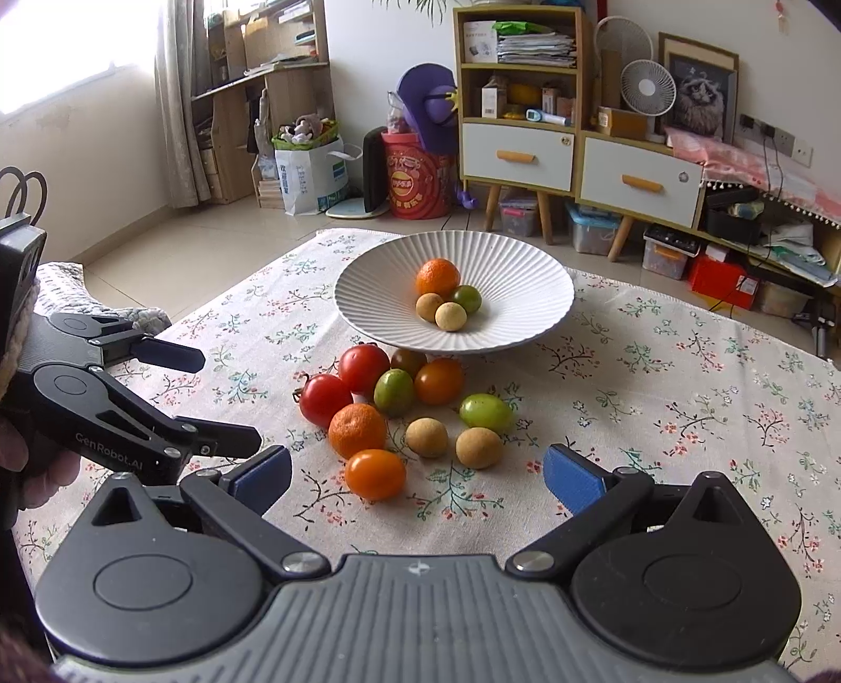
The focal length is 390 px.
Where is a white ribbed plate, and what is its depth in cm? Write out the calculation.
Location: (526, 290)
Opposite edges: (335, 288), (573, 295)
Size in pixels = √((573 − 335)² + (295 − 288)²) = 238 px
Actual size ≈ 19.9 cm
Depth = focal length × actual size / size in pixels = 390 × 19.9 / 238 = 32.6 cm
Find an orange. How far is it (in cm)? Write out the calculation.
Location: (357, 427)
Opposite edges: (328, 438), (384, 420)
Size in pixels = √((384 − 328)² + (438 − 420)²) = 59 px
Actual size ≈ 3.6 cm
Depth = focal length × actual size / size in pixels = 390 × 3.6 / 59 = 23.8 cm
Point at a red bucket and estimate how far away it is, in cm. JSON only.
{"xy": [419, 176], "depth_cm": 128.6}
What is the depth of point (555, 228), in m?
1.188
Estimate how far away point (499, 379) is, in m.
0.284
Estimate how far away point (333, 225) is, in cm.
142.7
